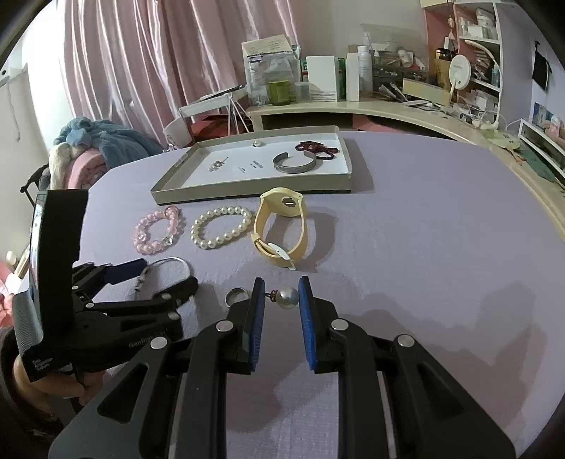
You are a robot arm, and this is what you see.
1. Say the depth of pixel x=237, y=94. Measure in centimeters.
66.3 centimeters
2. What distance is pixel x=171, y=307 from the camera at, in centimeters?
13.9 centimeters
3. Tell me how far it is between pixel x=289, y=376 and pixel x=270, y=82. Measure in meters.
0.834 meters
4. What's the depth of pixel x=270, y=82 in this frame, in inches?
26.2 inches
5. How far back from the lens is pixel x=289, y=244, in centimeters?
21.6 centimeters
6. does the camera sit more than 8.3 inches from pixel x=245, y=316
no
